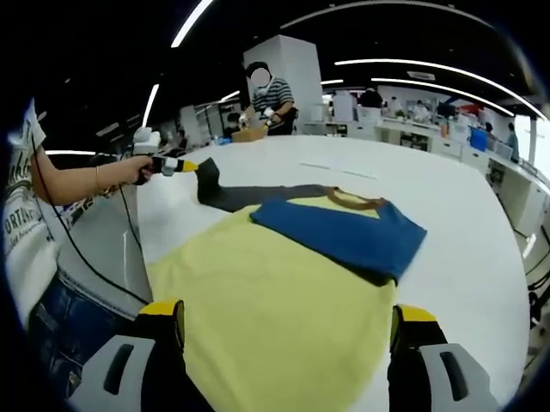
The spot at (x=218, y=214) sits 0.41 m from the camera.
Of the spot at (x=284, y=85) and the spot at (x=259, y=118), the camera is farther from the spot at (x=259, y=118).
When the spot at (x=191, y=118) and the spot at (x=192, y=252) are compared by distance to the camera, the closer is the spot at (x=192, y=252).
